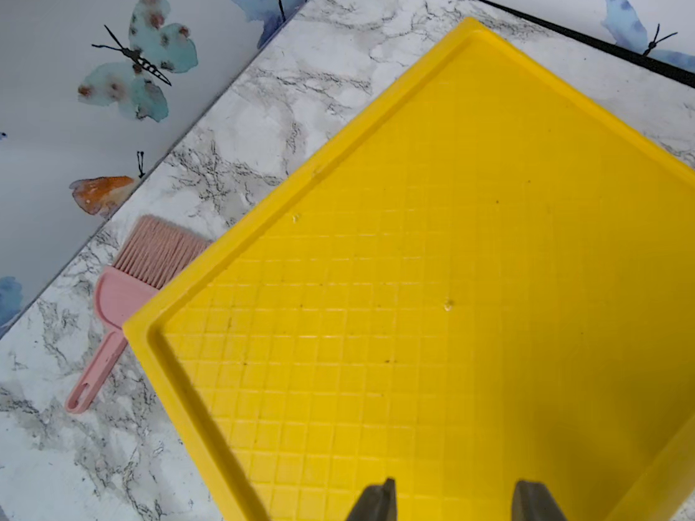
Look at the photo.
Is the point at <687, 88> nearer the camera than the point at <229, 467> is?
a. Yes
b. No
b
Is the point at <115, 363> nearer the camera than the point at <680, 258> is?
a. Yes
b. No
b
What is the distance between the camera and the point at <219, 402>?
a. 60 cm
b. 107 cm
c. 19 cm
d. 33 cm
c
